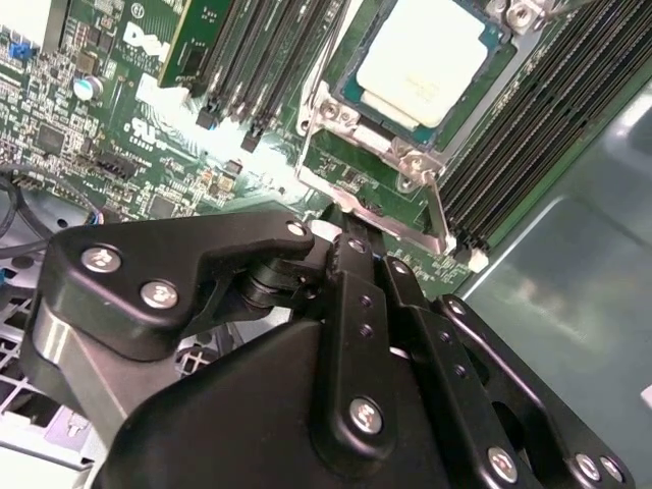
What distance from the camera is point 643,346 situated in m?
0.13

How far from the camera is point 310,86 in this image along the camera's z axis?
17.4 cm

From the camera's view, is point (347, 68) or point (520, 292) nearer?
point (347, 68)

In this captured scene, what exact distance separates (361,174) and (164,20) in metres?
0.11

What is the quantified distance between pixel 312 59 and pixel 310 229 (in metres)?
0.09

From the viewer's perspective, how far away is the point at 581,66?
0.17 m

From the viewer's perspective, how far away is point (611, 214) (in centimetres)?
16.4

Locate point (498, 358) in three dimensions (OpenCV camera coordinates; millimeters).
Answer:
(45, 30, 104)

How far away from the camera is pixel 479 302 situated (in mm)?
213

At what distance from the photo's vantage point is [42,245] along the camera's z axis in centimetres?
19.7

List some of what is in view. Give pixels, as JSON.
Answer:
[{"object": "cpu cover", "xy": [409, 232]}]

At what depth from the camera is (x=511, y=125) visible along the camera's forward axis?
7.17 inches

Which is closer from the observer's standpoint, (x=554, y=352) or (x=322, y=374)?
(x=322, y=374)

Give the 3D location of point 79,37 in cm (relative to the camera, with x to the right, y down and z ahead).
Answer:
(-10.2, -8.6, 16.6)

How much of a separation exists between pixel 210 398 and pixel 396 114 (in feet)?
0.49

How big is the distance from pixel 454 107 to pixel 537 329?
10.2 cm

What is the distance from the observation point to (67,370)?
6.8 centimetres

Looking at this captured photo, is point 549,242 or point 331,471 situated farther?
point 549,242
